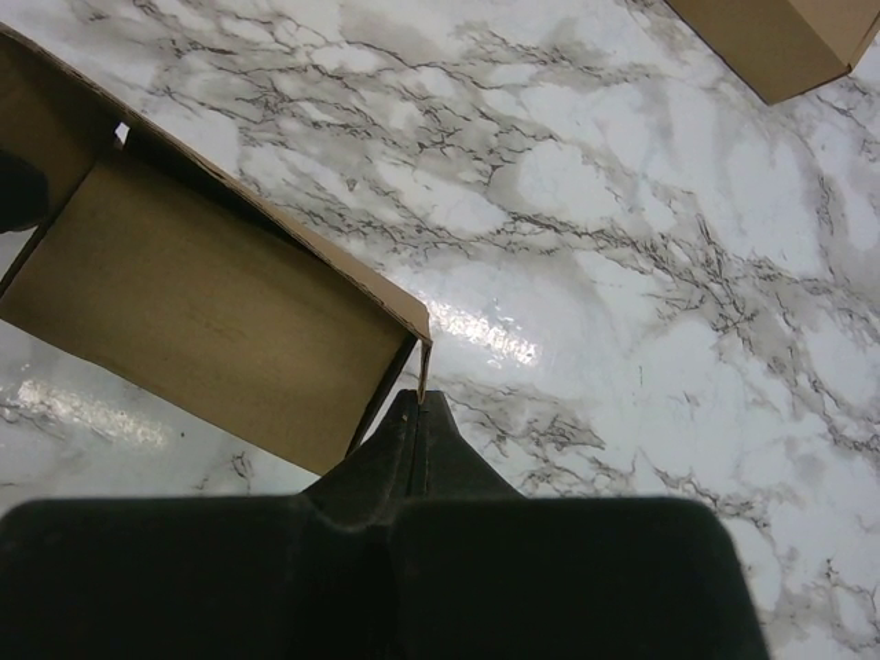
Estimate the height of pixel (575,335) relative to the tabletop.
Around 0 cm
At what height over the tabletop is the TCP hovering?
Around 14 cm
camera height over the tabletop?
Around 28 cm
